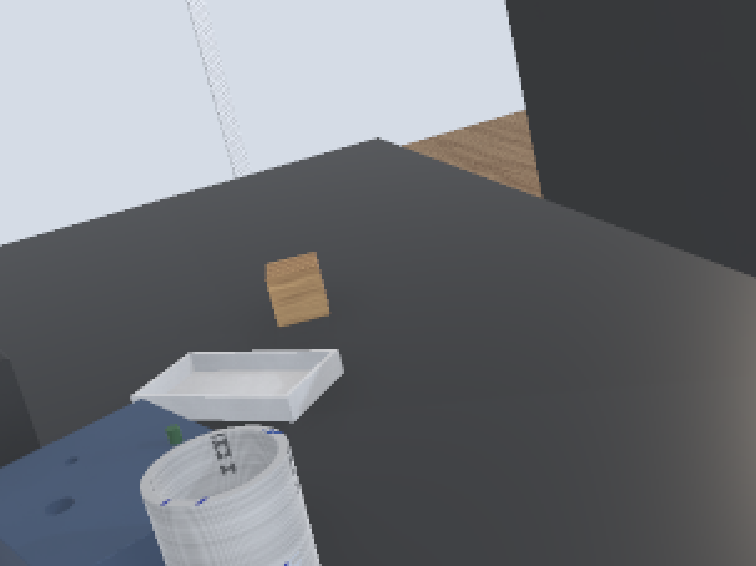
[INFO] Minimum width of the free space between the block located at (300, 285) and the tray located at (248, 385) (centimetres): 7
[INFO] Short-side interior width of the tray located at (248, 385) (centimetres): 5
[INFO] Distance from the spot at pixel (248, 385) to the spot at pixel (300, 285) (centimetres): 11
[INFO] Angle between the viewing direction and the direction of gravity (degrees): 72
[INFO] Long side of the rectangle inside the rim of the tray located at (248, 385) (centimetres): 10
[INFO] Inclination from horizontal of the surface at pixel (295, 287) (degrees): 89
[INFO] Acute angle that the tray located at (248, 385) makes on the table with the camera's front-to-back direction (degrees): 60
